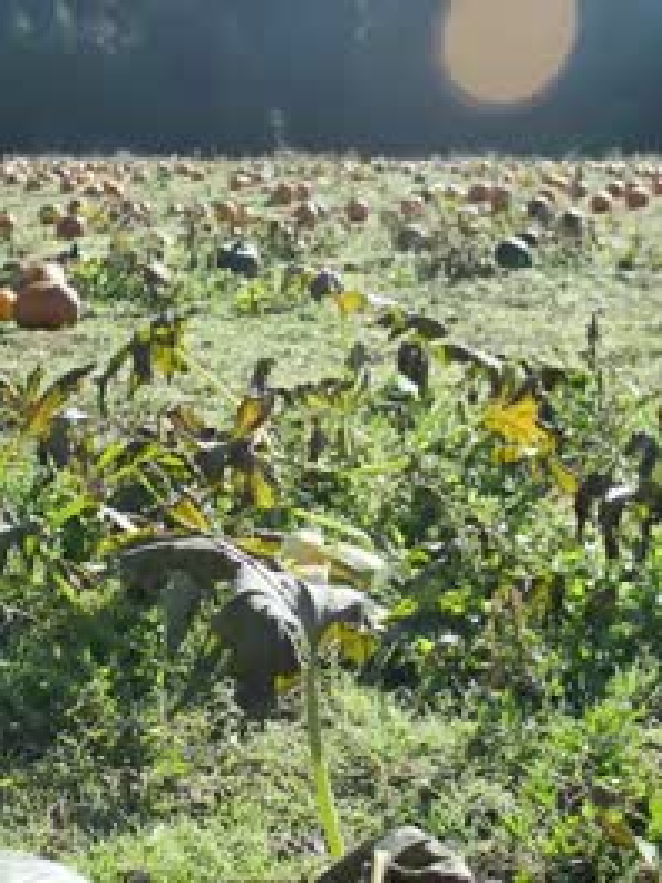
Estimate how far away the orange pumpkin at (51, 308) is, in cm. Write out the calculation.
Edge pixels: (13, 306), (81, 306)
Physical size ≈ 30.8 cm
Size in the image = 81 − 13 = 68 px
Focal length ≈ 1690 px
Distance from the camera = focal length × physical size / size in the image = 1690 × 30.8 / 68 = 765.5 cm
